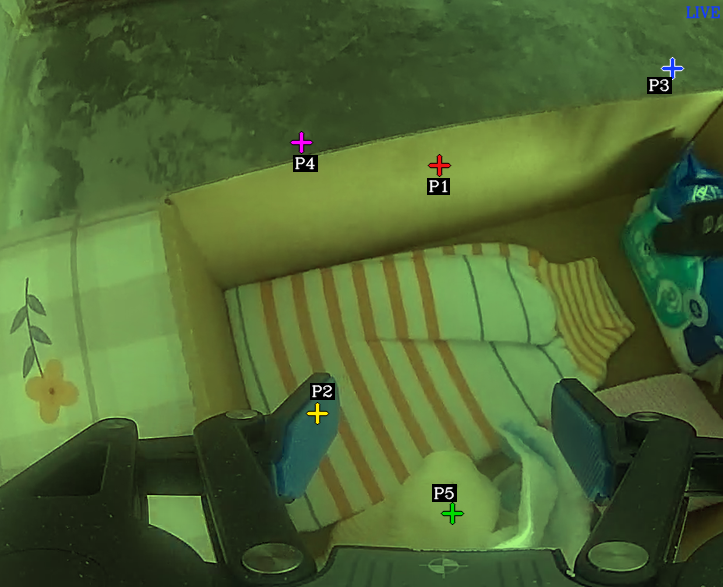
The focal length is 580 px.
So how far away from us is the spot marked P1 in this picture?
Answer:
26.4 centimeters
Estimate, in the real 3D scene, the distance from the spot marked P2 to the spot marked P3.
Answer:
116.2 centimeters
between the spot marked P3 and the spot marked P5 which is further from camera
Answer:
the spot marked P3
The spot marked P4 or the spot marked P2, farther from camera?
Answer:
the spot marked P4
